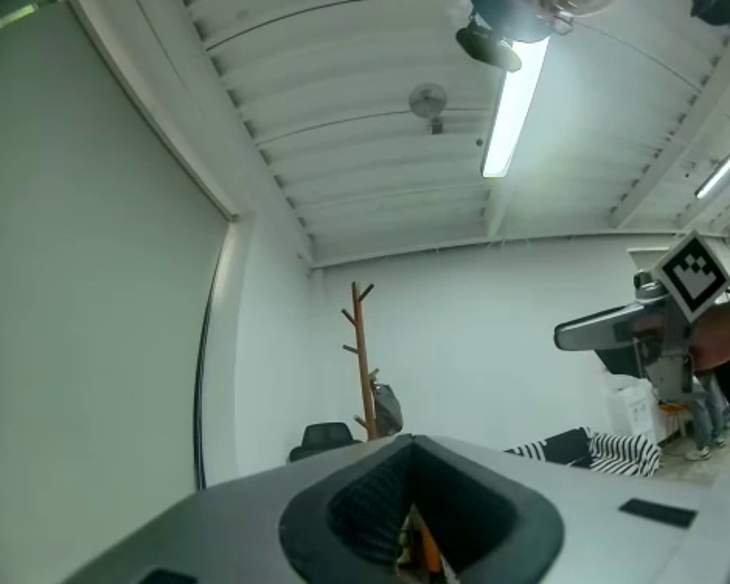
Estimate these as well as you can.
- pixel (267, 269) distance from lens: 1.91 m
- dist pixel (555, 137) to pixel (246, 361): 3.09 m
- closer to camera (pixel (555, 137) vs pixel (622, 278)): pixel (555, 137)
- pixel (584, 202) observed depth: 2.17 m
